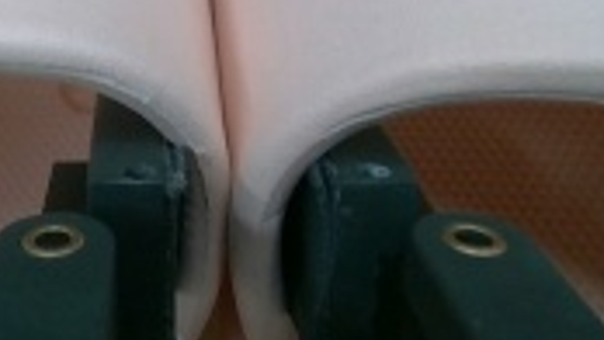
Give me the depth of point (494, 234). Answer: 7.6 centimeters
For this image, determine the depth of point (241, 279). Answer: 9.1 centimeters
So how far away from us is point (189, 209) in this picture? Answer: 8.5 centimeters
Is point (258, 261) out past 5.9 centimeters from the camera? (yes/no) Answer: Yes
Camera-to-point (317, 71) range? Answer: 8.1 centimeters
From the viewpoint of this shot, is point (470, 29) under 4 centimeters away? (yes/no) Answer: No
